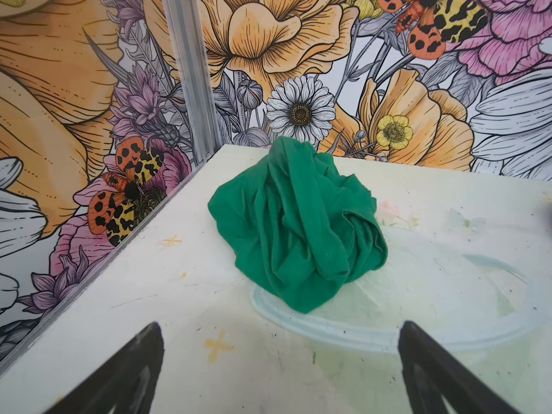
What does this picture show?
A crumpled green cloth sits on a white surface in front of walls covered with a colorful floral and butterfly pattern, with two dark gripper fingers at the bottom edge.
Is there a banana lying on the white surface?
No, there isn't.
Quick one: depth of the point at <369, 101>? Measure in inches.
15.5 inches.
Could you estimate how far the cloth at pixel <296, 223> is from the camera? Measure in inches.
8.3 inches.
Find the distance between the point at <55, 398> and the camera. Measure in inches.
7.0 inches.
